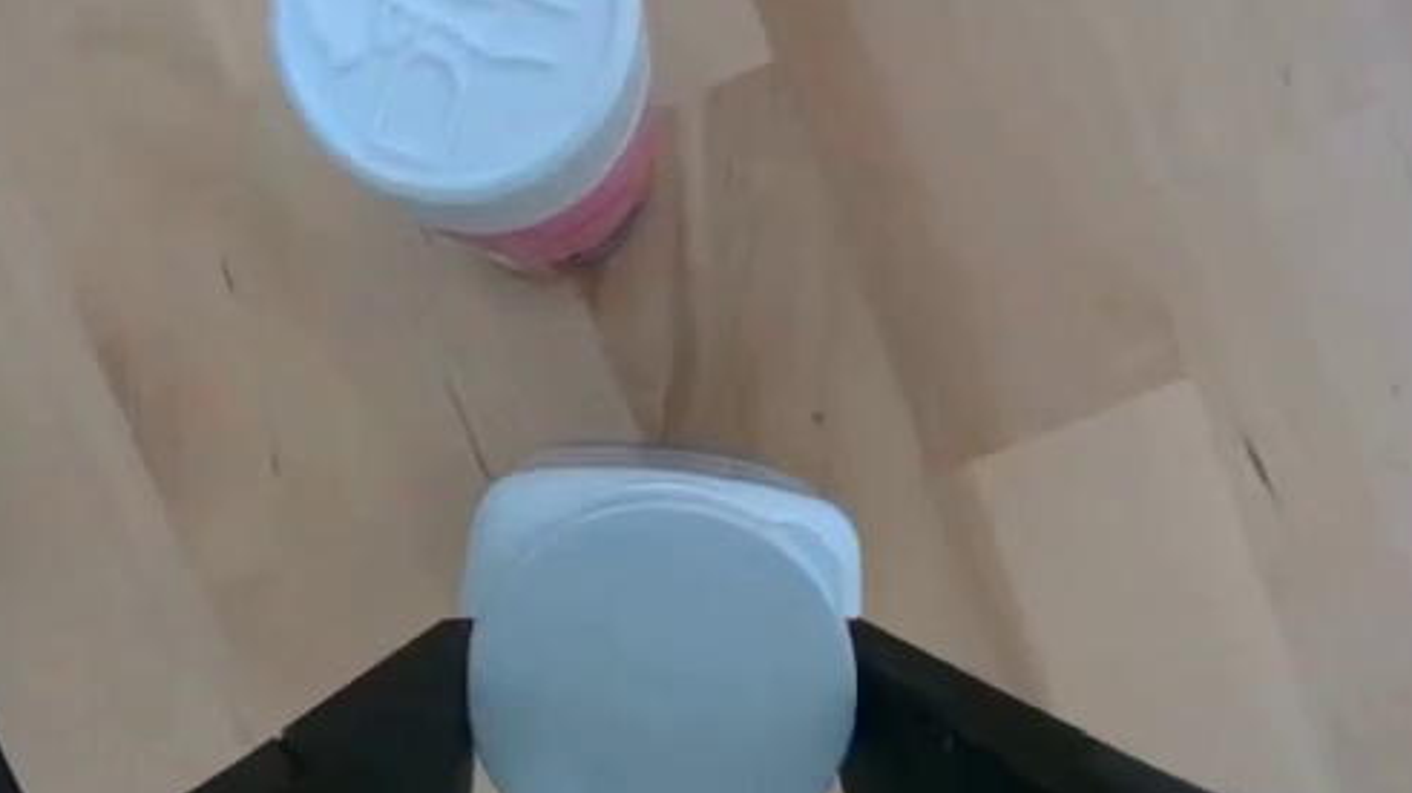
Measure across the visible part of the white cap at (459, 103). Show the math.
Physical span ≈ 3.6 cm
Endpoints: (294, 103), (642, 103)
Apparent span = 642 - 294 = 348 px
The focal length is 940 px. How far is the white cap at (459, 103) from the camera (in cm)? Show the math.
Distance = focal length * physical span / apparent span = 940 * 3.6 / 348 = 9.7 cm
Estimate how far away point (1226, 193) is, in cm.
15.8
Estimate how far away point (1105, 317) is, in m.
0.16
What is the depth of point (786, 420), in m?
0.17
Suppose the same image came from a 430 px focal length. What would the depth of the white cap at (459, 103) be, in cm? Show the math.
Distance = focal length * physical span / apparent span = 430 * 3.6 / 348 = 4.4 cm
